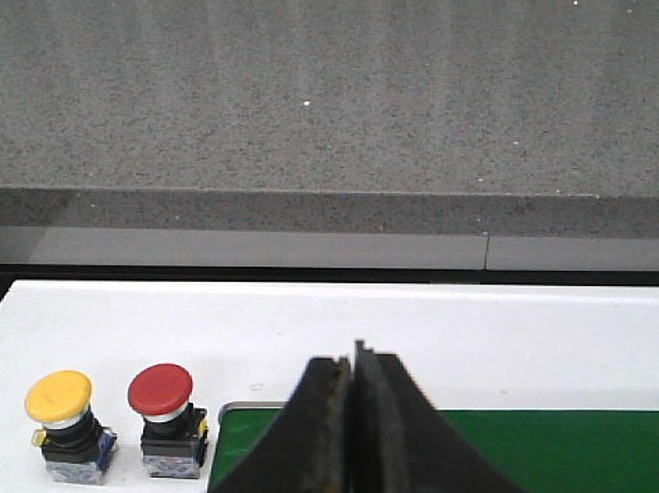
Input: Tell me if the surface at (x=465, y=129) is farther away than the surface at (x=449, y=478). (Y/N)
Output: Y.
Input: Tell me if the surface at (x=645, y=492) is farther away than the surface at (x=435, y=454). (Y/N)
Output: Y.
Input: Tell me if the surface at (x=263, y=81) is farther away than the surface at (x=572, y=182). (Y/N)
Output: Y.
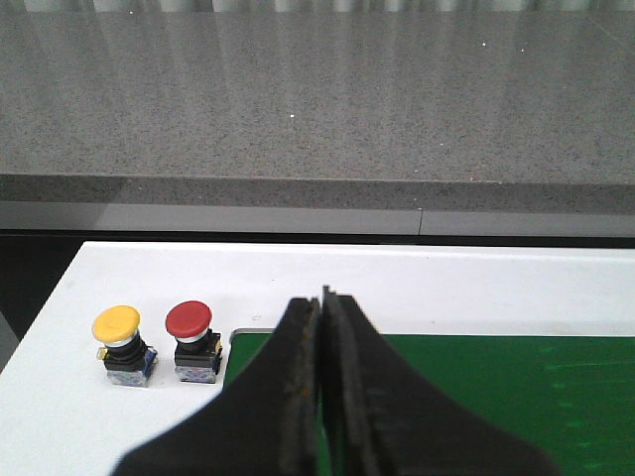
Input: Tell me if the surface at (x=347, y=422) is farther away than the surface at (x=130, y=73). (Y/N)
Output: N.
Input: Tell me if the surface at (x=610, y=183) is farther away than the surface at (x=476, y=89). (Y/N)
Output: N.
Input: Tell me if the surface at (x=102, y=93) is farther away than the surface at (x=619, y=264). (Y/N)
Output: Y.
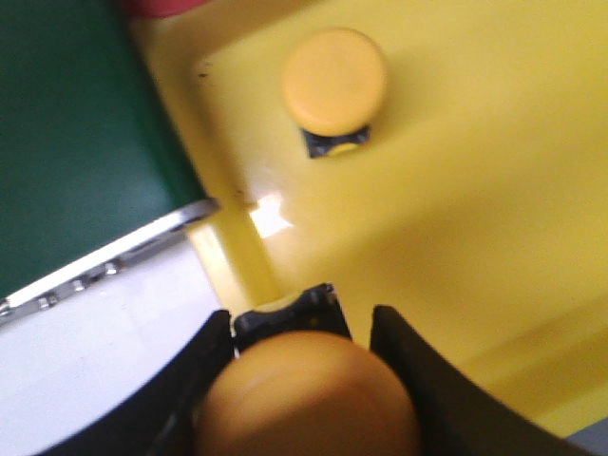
Input: Tell me if the surface at (x=280, y=339) is farther away than the surface at (x=244, y=18). (Y/N)
Output: N.
Input: Tell me if the surface at (x=228, y=266) is farther away than the surface at (x=45, y=90). (Y/N)
Output: Y.
Input: Tell me if the surface at (x=330, y=147) is farther away than the surface at (x=569, y=286). (Y/N)
Output: N.
